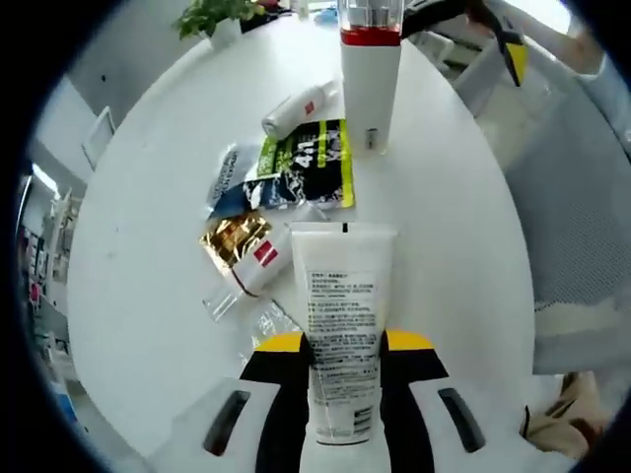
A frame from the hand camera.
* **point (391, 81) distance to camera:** 4 in.
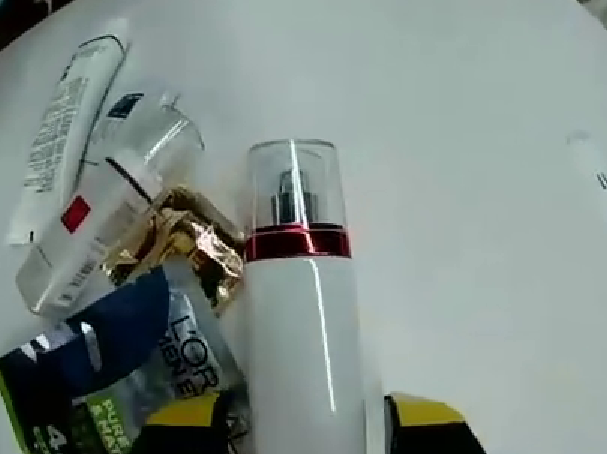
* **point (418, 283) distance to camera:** 5 in.
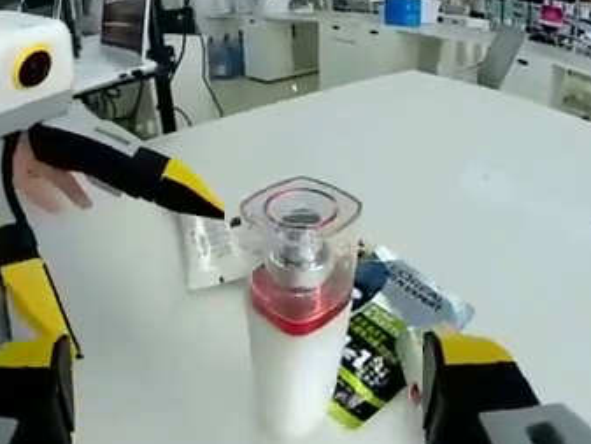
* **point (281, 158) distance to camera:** 21 in.
